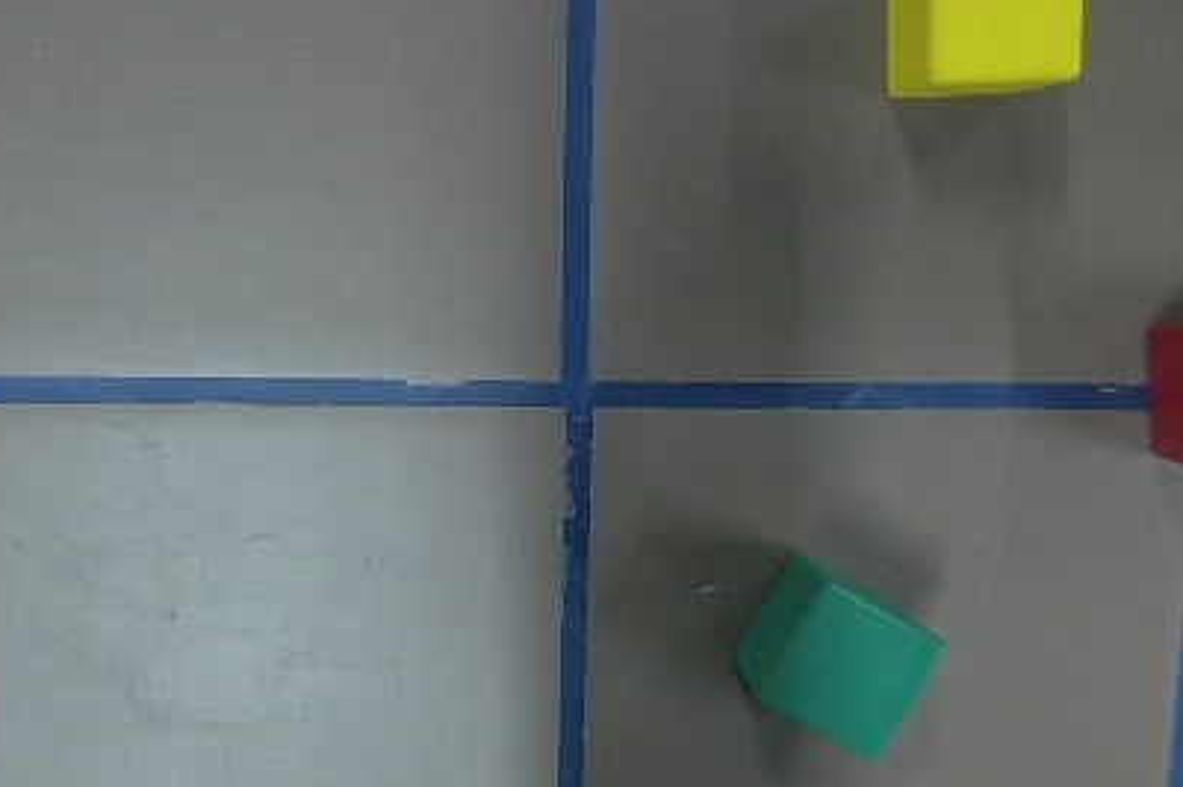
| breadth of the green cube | 2.4 inches. |
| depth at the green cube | 18.4 inches. |
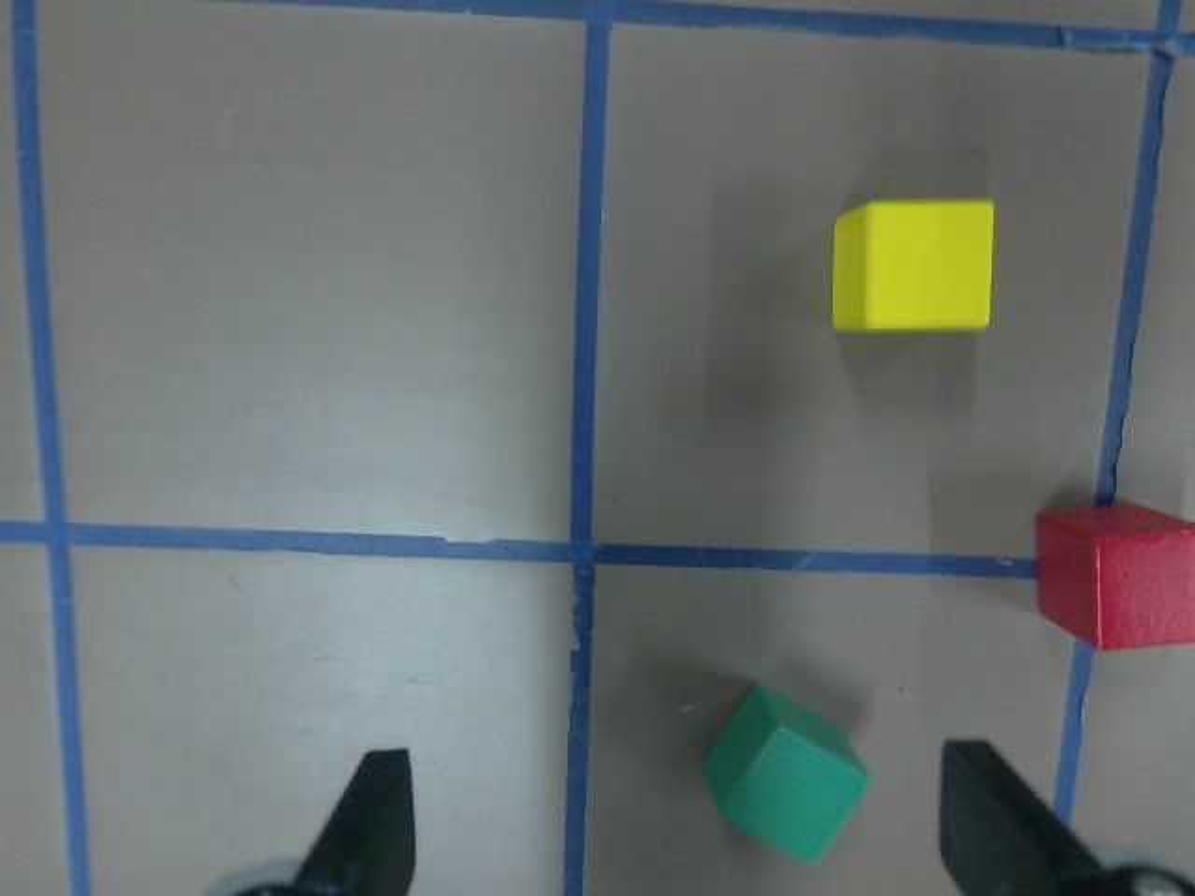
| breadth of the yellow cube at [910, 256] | 2.4 inches. |
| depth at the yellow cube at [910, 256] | 13.1 inches. |
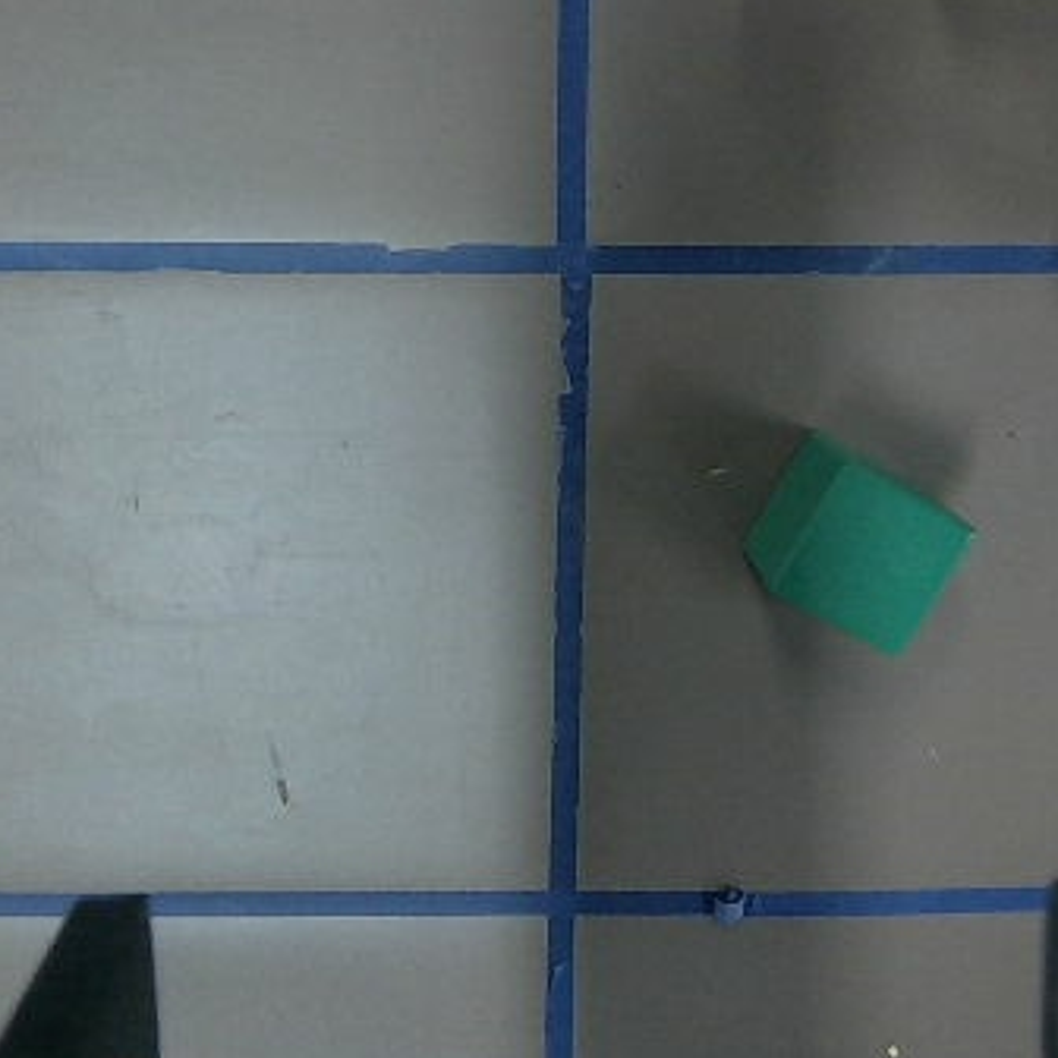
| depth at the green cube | 18.1 inches. |
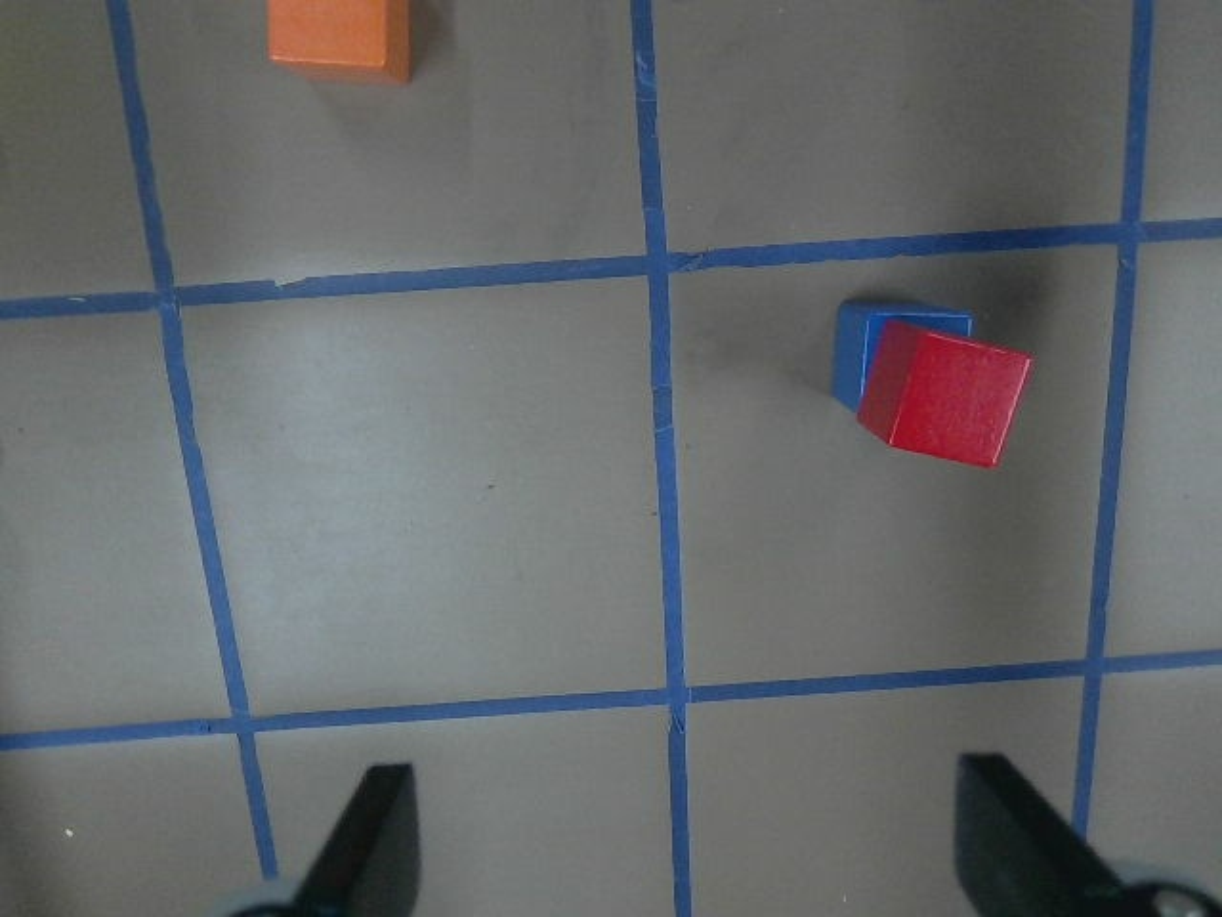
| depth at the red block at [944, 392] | 14.3 inches. |
